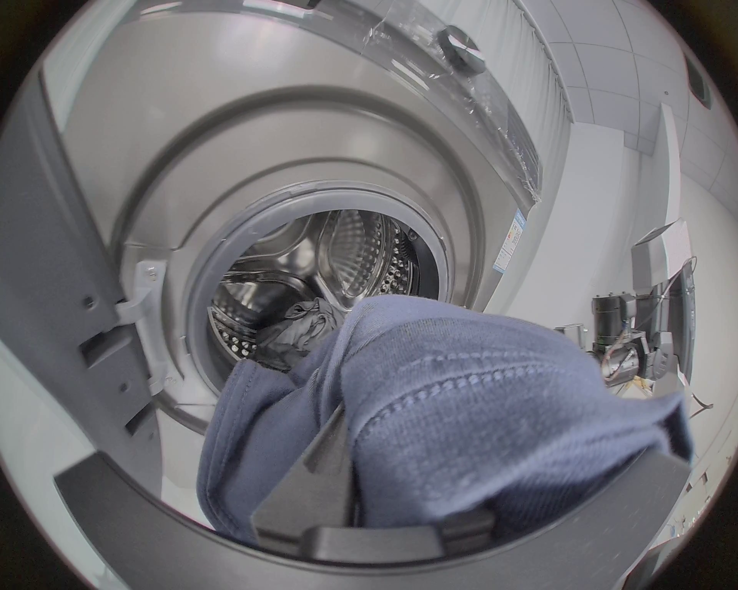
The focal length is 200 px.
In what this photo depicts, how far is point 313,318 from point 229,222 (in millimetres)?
327

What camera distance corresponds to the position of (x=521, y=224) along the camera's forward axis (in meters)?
0.289

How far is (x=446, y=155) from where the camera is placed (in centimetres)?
16.3

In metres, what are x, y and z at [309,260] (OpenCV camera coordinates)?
(-0.135, -0.079, 0.445)

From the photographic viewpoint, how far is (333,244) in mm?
465

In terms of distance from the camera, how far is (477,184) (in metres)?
0.198

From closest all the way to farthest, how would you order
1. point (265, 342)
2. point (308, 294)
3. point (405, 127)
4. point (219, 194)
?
point (219, 194) < point (405, 127) < point (265, 342) < point (308, 294)

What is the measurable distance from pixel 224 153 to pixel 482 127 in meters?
0.238

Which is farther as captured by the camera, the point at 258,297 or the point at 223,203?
the point at 258,297

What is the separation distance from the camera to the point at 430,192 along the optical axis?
183 millimetres

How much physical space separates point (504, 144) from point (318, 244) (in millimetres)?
386

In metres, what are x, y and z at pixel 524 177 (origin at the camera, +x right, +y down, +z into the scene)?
(0.233, -0.175, 0.222)

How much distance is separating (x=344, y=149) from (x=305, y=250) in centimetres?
32.3

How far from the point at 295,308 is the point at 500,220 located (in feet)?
1.375

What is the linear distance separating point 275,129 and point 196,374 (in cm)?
22.1

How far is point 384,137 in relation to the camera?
0.136 m

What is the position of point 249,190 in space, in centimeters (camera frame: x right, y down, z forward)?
(-8.1, -7.1, 11.4)

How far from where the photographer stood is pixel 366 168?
145 mm

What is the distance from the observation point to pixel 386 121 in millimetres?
127

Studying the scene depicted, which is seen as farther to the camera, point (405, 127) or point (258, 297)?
point (258, 297)

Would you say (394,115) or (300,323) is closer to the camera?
(394,115)

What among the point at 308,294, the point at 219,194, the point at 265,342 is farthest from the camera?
the point at 308,294

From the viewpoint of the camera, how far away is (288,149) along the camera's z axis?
113mm
